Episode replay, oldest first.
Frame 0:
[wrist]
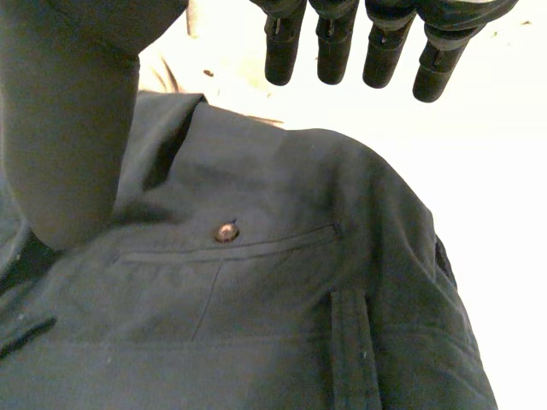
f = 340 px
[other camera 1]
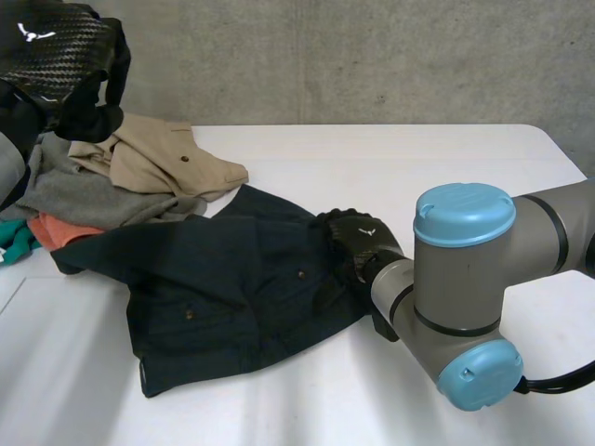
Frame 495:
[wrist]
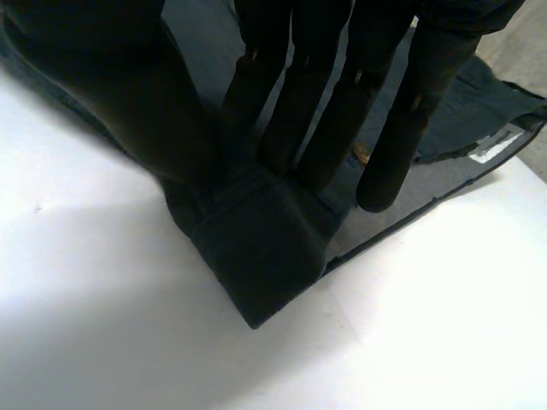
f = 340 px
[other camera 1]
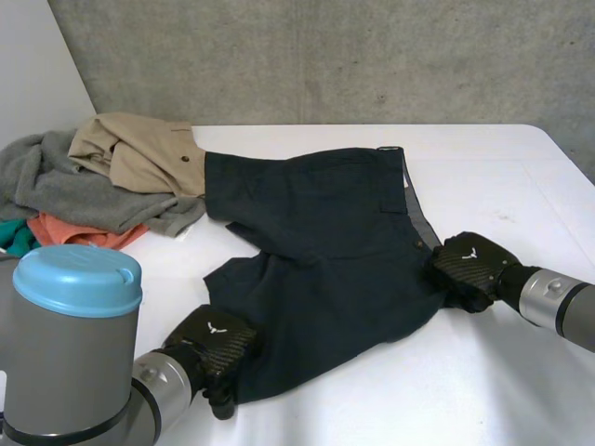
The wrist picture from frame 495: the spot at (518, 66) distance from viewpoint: 53.8 centimeters.
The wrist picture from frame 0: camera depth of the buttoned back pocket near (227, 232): 20.5 centimeters.
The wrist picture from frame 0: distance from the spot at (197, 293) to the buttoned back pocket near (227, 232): 4.5 centimeters.
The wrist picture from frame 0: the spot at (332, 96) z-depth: 71.3 centimeters.
